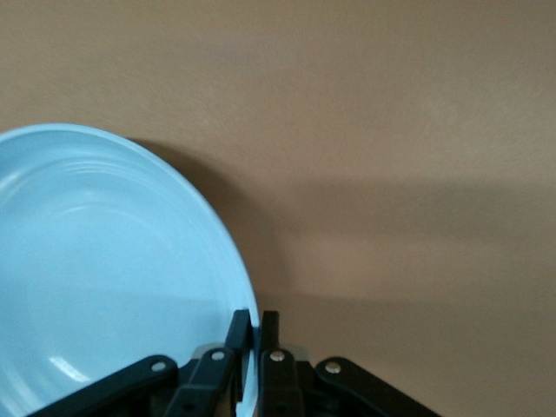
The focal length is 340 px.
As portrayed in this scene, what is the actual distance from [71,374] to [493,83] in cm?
28.7

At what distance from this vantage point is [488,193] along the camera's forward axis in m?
0.176

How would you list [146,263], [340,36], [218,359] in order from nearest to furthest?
[218,359], [340,36], [146,263]

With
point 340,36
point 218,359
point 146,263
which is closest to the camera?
point 218,359

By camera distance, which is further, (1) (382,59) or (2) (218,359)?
(1) (382,59)

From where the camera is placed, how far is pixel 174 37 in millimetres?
171

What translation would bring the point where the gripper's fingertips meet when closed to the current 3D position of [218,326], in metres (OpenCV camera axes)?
(-0.023, 0.005, 0.022)

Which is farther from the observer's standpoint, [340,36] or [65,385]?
[65,385]

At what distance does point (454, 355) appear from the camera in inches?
7.51

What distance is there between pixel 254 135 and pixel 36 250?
14.2 cm

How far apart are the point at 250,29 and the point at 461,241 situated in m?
0.157

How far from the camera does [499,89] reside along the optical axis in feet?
0.550

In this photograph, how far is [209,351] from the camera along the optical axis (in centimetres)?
11.9

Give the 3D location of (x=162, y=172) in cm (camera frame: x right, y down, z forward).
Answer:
(-5.9, -1.9, 16.8)

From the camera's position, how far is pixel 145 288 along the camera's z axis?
0.191 meters

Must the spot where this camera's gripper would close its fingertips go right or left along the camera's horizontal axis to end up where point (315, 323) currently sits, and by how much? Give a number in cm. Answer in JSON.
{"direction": "right", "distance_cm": 3.1}

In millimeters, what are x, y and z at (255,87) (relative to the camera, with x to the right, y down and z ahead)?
(-13, -63, 173)

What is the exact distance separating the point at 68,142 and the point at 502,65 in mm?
222

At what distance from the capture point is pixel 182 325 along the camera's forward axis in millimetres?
191

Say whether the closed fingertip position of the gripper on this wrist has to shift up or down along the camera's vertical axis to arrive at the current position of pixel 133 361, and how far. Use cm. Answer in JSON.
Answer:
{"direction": "down", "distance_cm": 3.0}

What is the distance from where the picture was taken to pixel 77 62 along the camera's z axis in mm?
175

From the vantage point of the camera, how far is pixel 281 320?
19.2 centimetres

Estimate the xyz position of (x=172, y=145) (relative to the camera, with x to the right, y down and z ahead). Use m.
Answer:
(-0.058, -0.034, 0.180)

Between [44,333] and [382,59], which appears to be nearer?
[382,59]

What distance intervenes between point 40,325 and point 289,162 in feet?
0.582

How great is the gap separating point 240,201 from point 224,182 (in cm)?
1.4

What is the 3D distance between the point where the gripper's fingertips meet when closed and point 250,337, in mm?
18
